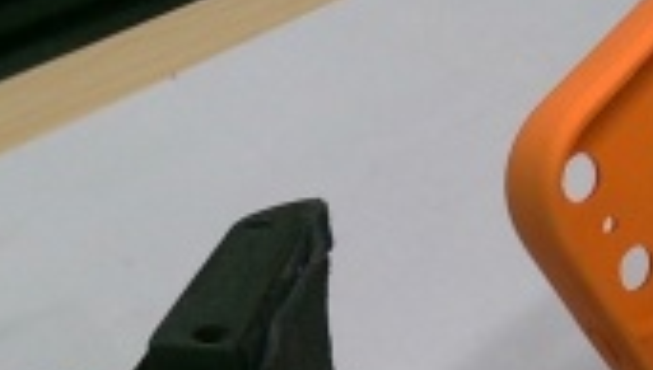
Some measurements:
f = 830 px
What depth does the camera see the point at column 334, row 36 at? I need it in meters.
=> 0.468
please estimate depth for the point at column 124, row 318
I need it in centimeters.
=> 32.8
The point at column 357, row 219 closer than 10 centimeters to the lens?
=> No.
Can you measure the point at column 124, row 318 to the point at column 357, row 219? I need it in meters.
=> 0.100
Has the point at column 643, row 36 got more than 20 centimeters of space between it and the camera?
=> No.
